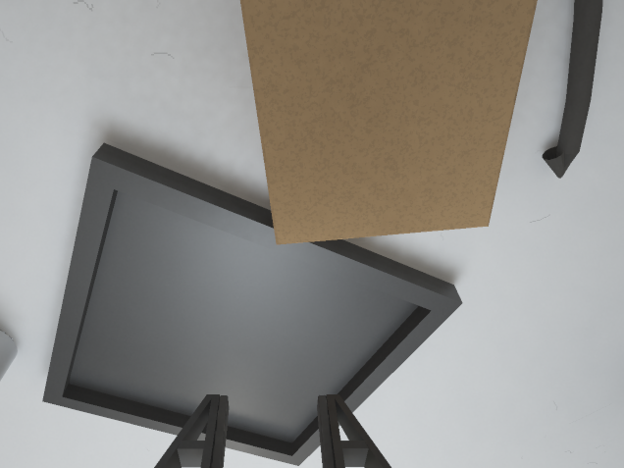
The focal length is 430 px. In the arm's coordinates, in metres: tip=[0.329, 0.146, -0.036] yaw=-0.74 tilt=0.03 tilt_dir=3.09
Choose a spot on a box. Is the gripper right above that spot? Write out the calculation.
Box: at (384, 111)
Spot straight below the gripper: (276, 271)
Gap right in the picture ~ 0.026 m
Gap up in the picture ~ 0.065 m
Picture right, in the arm's axes = (cos(yaw), sin(yaw)) = (cos(-0.74), sin(-0.74)) = (0.738, -0.674)
Picture up, in the arm's axes = (-sin(yaw), cos(yaw)) = (0.674, 0.738)
Move = gap right * picture right + gap up * picture up = 0.026 * (0.738, -0.674) + 0.065 * (0.674, 0.738) = (0.063, 0.030) m
New position = tip + move = (0.329, 0.146) + (0.063, 0.030) = (0.392, 0.176) m
Length of the move = sqrt(0.063**2 + 0.030**2) = 0.070 m
Lined up (within 0.02 m)? 0.070 >= 0.02, so no
